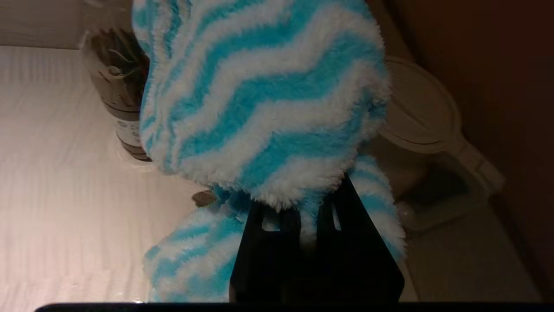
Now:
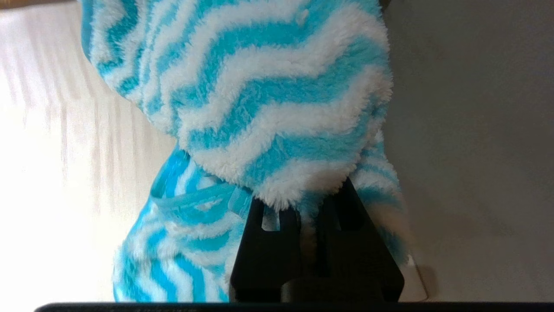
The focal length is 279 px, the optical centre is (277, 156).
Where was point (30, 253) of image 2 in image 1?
out of view
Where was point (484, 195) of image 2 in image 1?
out of view
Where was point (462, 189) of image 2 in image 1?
out of view
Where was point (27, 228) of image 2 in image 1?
out of view
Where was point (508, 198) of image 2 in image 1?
out of view
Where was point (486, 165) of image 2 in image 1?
out of view
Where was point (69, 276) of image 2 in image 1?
out of view
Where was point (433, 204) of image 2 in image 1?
out of view
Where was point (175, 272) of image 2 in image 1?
out of view
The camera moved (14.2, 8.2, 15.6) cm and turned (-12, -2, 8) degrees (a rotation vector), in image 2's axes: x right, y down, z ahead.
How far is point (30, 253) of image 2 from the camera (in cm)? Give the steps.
In image 1: out of view, so can't triangulate
Depth by eye ≈ 17.7 cm
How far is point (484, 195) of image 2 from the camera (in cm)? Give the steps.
In image 1: out of view, so can't triangulate
Depth by eye ≈ 13.7 cm
